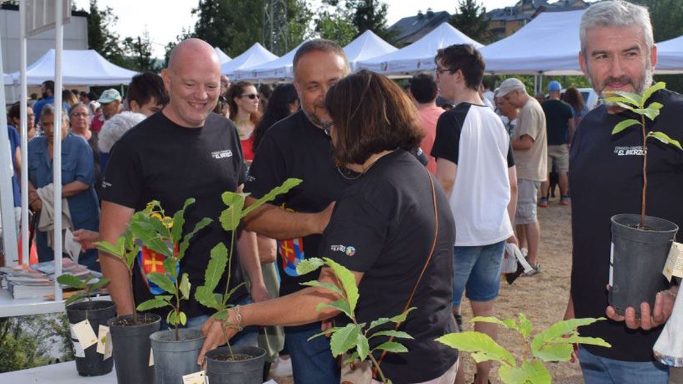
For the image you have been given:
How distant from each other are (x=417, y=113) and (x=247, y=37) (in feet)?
129

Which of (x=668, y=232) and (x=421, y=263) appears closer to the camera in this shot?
(x=668, y=232)

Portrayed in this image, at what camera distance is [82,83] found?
52.4 feet

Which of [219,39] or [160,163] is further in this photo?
[219,39]

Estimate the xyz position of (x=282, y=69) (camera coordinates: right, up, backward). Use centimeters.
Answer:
(-134, 277, -1552)

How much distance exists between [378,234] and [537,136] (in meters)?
5.80

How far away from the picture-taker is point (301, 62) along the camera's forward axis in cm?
241

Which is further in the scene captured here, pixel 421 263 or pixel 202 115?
pixel 202 115

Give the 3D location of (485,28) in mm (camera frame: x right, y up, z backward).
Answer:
(10384, 11794, -49793)

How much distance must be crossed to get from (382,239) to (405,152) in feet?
0.91

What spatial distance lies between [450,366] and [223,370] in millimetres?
687

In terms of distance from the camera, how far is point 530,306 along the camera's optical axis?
5751mm

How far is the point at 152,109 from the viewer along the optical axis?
4400mm

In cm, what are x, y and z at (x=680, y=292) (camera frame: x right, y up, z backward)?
(69, -20, -140)

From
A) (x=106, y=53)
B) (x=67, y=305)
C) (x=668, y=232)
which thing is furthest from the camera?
(x=106, y=53)

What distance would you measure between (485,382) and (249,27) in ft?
129

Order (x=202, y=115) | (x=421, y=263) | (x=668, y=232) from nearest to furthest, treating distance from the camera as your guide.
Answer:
(x=668, y=232)
(x=421, y=263)
(x=202, y=115)

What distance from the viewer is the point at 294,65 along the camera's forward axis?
2473mm

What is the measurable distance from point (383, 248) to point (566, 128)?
9.40 metres

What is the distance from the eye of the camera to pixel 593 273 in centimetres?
197

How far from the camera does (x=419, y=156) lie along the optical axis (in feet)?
8.51

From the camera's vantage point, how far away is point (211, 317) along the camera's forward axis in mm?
1709

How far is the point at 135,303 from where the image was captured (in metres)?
2.51
